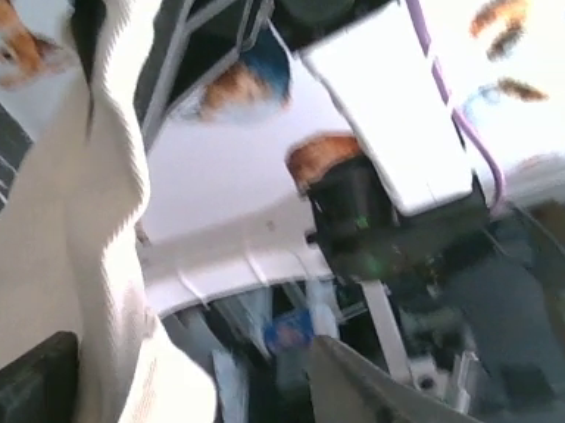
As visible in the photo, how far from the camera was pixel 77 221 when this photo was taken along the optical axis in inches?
4.69

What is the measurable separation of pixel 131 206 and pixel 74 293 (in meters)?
0.025

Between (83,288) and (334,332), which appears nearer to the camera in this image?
(83,288)

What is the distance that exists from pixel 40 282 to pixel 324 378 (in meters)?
0.070

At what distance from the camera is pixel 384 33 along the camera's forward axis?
31.5cm

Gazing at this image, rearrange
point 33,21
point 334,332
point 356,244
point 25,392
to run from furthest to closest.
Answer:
point 334,332 > point 33,21 > point 356,244 > point 25,392

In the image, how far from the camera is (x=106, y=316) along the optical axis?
115 mm

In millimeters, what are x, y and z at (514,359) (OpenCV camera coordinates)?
(1306, 846, 3412)

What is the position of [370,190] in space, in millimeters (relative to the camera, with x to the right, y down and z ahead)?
(67, -16, 473)

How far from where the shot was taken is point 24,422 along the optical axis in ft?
0.311

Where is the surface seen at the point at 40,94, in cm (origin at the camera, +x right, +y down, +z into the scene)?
(-32.3, -15.8, 75.3)

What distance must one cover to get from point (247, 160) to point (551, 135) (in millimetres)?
383

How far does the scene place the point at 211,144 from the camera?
31.51 inches

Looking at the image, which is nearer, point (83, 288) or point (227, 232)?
point (83, 288)

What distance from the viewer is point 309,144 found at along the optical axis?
2.640ft

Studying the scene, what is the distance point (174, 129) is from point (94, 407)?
690mm

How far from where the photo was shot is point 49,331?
0.129 m

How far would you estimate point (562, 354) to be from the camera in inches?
131.57

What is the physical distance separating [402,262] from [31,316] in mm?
370

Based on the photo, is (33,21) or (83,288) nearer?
(83,288)

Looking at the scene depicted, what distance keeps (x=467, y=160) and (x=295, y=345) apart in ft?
2.629

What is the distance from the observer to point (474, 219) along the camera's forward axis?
435mm

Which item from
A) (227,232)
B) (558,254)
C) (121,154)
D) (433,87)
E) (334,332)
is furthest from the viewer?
(334,332)
